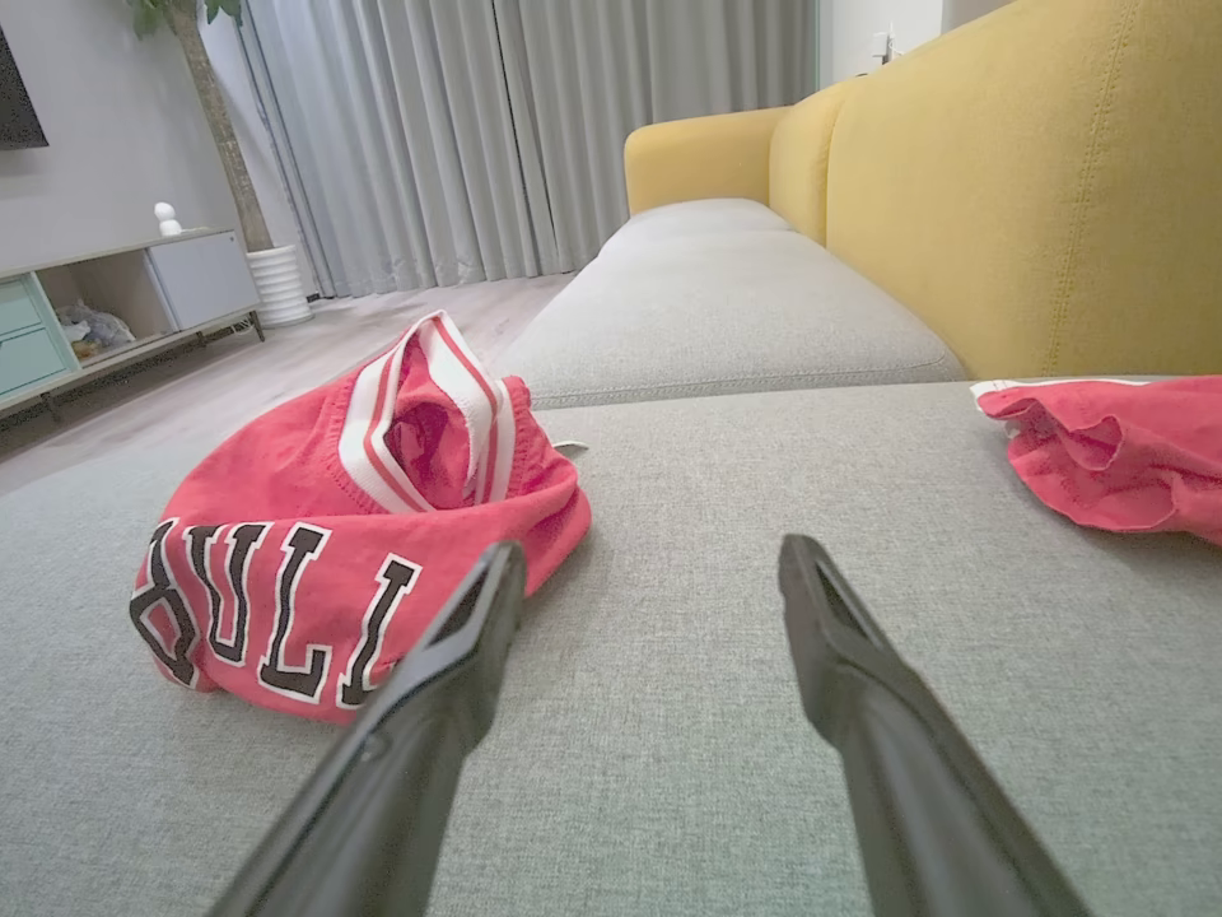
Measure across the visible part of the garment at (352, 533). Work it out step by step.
Physical size ≈ 17.3 cm
Endpoints: (159, 666), (531, 412)
Apparent size = √((531 - 159)² + (666 - 412)²) = 450 px
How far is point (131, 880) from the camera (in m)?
0.190
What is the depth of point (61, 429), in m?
2.021
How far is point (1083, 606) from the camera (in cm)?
23.4
